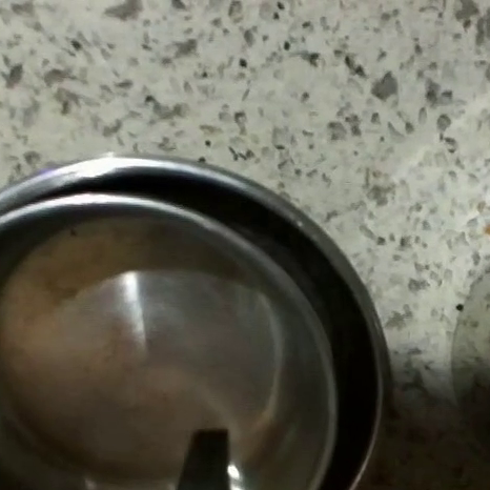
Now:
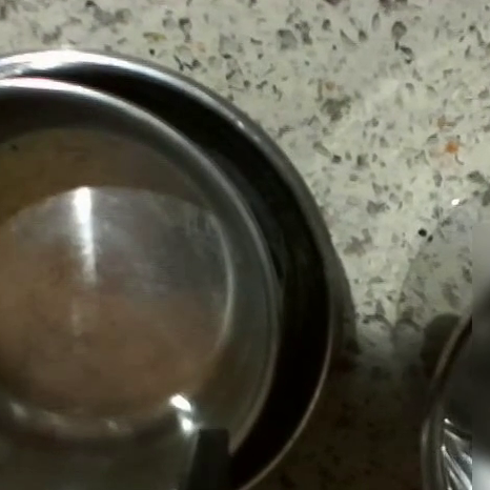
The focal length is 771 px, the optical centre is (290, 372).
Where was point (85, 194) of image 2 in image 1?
[140, 276]
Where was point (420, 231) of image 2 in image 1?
[457, 306]
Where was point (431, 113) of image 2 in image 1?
[472, 198]
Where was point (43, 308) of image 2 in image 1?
[98, 382]
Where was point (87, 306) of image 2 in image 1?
[140, 380]
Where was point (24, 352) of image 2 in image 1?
[78, 422]
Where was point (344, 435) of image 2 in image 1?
out of view
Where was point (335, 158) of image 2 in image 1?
[380, 240]
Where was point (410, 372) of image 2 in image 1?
[445, 435]
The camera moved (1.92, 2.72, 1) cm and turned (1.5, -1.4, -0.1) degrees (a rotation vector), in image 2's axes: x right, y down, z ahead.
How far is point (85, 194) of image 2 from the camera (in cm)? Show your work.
In image 1: (140, 276)
Lens distortion: small
Without the rotation = (140, 276) rotated by (-1.5, 1.4, 0.1) degrees = (160, 297)
Shift in y = 297 - 194 = 103 px
Pixels from centre = 297 - 372 = -75 px
Depth = (focal length × move down - pixels from centre × move ahead) / shift = (771 × 2.72 - (-75) × 1) / 103 = (2097.12 - (-75)) / 103 = 2172.12 / 103 = 21.1 cm
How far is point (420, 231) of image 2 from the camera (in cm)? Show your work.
In image 1: (457, 306)
Lens distortion: small
Without the rotation = (457, 306) rotated by (-1.5, 1.4, 0.1) degrees = (477, 326)
Shift in y = 326 - 231 = 95 px
Pixels from centre = 326 - 372 = -46 px
Depth = (focal length × move down - pixels from centre × move ahead) / shift = (771 × 2.72 - (-46) × 1) / 95 = (2097.12 - (-46)) / 95 = 2143.12 / 95 = 22.6 cm
